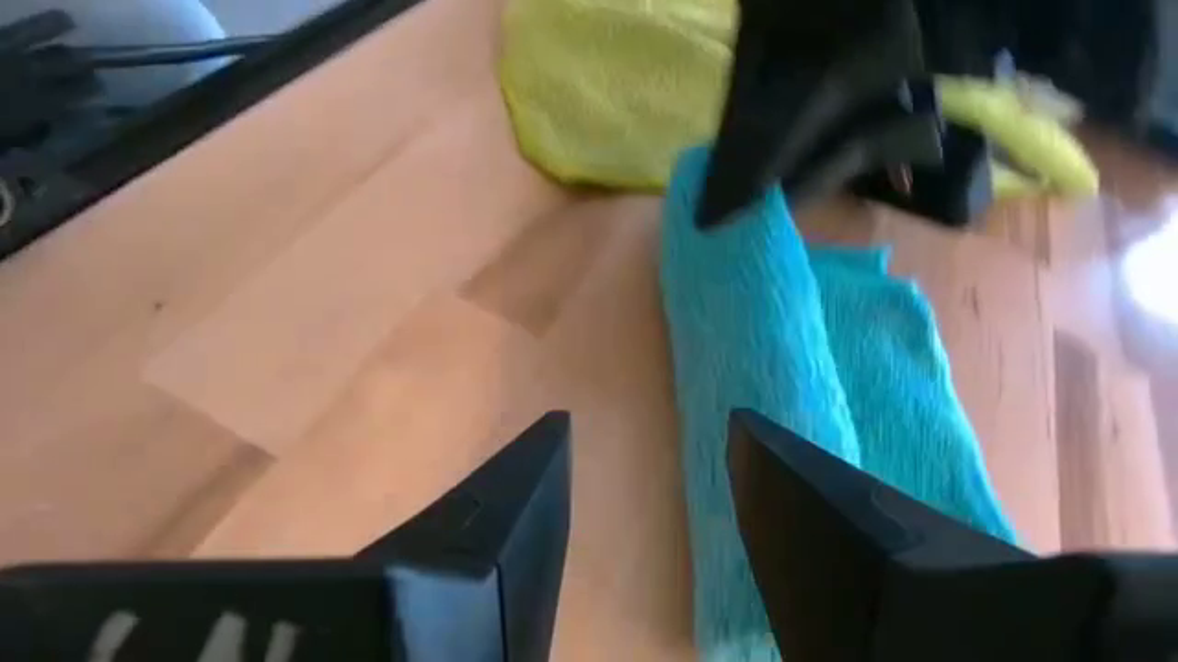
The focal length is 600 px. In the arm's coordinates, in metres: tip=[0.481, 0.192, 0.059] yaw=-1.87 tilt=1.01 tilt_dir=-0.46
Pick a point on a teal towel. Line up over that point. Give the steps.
Teal towel: at (742, 282)
Where the gripper would land: (568, 542)
Gap right in the image: about 0.041 m
Gap up in the image: about 0.065 m
Image right, in the arm's axes = (cos(yaw), sin(yaw)) = (cos(-1.87), sin(-1.87)) = (-0.295, -0.956)
Image up, in the arm's axes = (-sin(yaw), cos(yaw)) = (0.956, -0.295)
Move = gap right * image right + gap up * image up = 0.041 * (-0.295, -0.956) + 0.065 * (0.956, -0.295) = (0.050, -0.058) m
Target = tip + move = (0.481, 0.192) + (0.050, -0.058) = (0.531, 0.134) m
Distance to move = sqrt(0.050^2 + (-0.058)^2) = 0.077 m
Lined up to begin with (within 0.02 m)? 0.077 >= 0.02, so no
